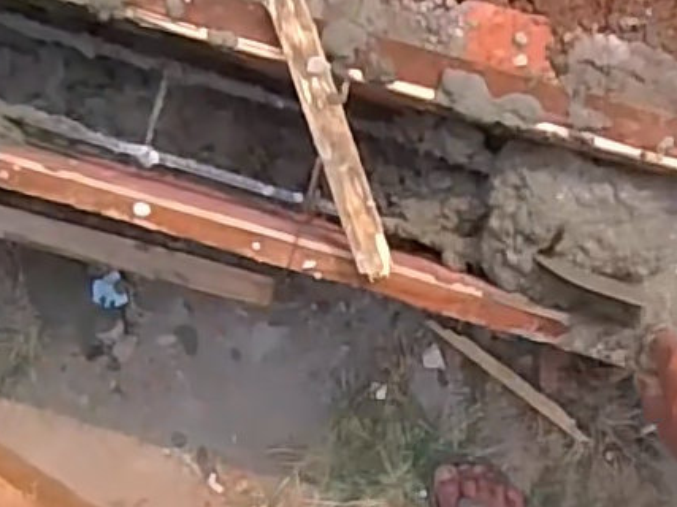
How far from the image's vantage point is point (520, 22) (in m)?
0.929

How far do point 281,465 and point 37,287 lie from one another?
37.5cm

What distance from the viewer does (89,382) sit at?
3.733 feet

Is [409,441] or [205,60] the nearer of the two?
[205,60]

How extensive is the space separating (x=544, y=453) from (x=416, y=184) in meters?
0.497

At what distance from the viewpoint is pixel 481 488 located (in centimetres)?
106.3

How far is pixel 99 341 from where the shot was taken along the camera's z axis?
111.7cm

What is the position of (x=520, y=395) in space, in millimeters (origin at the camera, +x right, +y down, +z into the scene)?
(223, 174, 1092)

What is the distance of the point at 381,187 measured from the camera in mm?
757

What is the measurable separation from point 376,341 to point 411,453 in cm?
14.5

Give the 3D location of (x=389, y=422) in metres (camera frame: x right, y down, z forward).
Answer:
(0.063, 0.208, 1.100)

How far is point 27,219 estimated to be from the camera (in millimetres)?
848

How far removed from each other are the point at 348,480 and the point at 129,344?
0.322m

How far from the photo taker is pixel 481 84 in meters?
0.646

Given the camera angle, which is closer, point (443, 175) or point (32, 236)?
point (443, 175)

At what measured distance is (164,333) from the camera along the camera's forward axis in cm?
112.9

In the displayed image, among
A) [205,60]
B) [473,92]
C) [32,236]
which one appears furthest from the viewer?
[32,236]

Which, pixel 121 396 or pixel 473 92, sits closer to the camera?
pixel 473 92

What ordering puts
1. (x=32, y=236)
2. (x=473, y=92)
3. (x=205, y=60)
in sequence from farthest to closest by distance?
(x=32, y=236), (x=205, y=60), (x=473, y=92)

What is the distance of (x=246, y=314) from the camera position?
3.700 feet

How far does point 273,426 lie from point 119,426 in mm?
196

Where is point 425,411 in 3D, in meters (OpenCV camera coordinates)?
(0.107, 0.194, 1.100)

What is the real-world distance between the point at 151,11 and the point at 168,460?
2.140 feet
